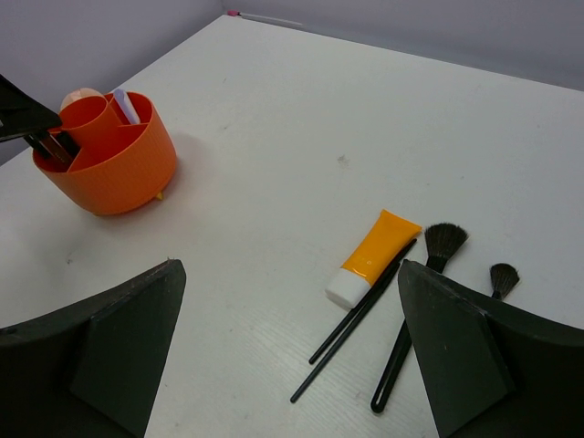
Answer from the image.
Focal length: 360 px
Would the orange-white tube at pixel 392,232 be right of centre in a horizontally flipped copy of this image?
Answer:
no
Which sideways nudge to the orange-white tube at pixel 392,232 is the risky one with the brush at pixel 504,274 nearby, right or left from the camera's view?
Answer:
right
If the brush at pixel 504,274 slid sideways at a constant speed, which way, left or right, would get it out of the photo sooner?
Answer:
right
